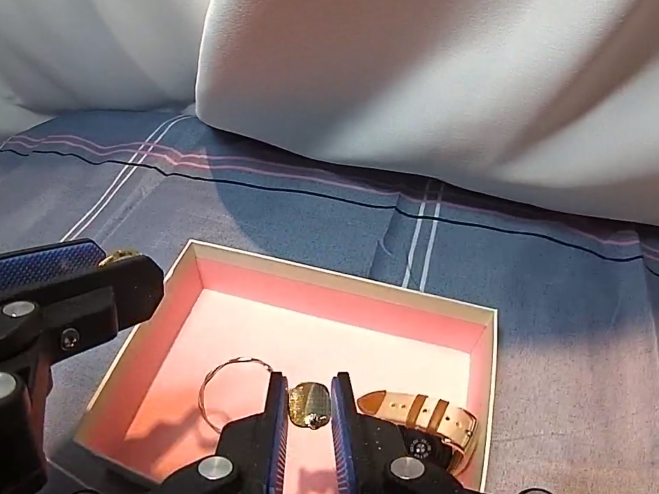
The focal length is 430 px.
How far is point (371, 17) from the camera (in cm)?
18.3
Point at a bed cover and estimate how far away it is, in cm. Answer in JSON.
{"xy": [611, 376], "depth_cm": 23.8}
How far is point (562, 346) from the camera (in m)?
0.261
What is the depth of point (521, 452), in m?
0.218
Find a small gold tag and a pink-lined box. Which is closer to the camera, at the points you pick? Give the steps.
Small gold tag: at (308, 401), depth ≈ 12.3 cm
Pink-lined box: at (313, 322), depth ≈ 29.0 cm
Compare the depths: 12.3 < 29.0
Closer to the camera: small gold tag
